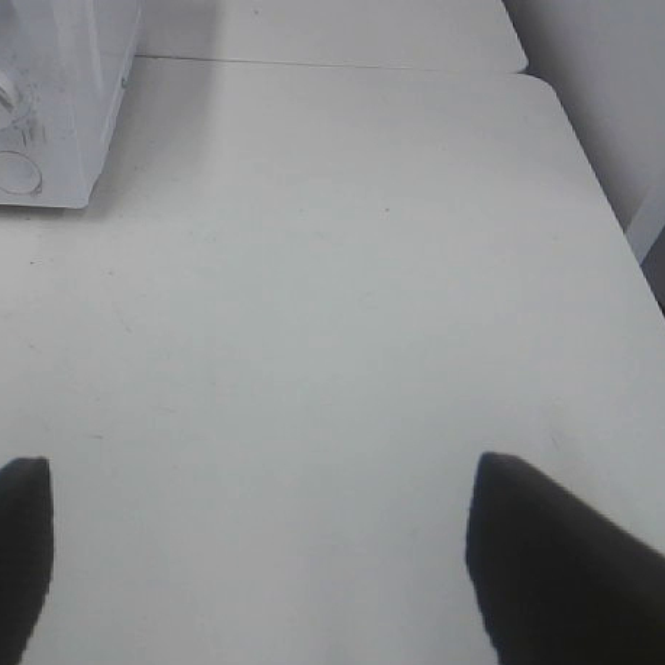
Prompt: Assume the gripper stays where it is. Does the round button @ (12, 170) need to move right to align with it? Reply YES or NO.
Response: YES.

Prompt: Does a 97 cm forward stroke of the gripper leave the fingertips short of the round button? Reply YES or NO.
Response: NO.

